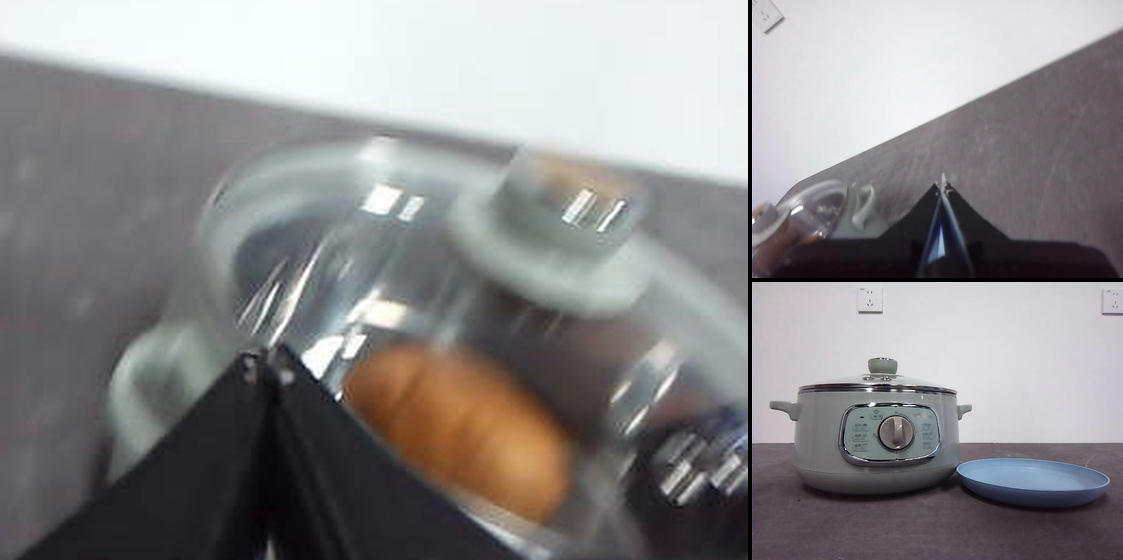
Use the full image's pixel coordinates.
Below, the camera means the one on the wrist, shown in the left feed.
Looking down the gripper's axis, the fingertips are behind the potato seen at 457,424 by 0.190 m.
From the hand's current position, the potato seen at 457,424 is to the right.
